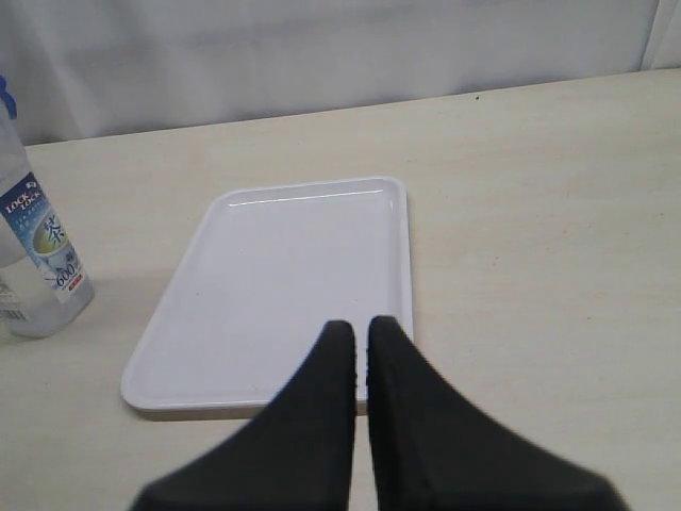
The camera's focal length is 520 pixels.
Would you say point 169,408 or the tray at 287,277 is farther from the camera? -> The tray at 287,277.
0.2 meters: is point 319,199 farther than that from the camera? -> Yes.
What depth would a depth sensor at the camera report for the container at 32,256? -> 0.381 meters.
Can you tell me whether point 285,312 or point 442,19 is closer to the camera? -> Point 285,312.
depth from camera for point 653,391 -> 0.307 meters.
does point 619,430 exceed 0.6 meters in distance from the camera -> No.
